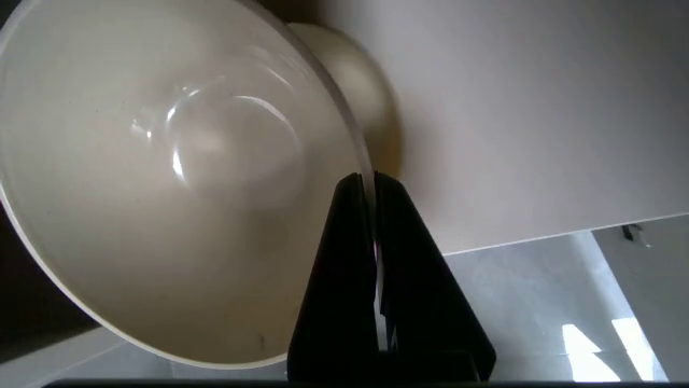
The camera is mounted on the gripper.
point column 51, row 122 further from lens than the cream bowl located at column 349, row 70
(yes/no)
no
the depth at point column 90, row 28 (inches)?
5.3 in
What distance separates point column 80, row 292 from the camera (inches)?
6.4 in
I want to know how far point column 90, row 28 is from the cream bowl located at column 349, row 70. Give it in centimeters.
12.9 cm
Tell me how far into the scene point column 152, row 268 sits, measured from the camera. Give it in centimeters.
18.1 cm
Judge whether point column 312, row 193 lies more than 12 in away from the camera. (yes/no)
no
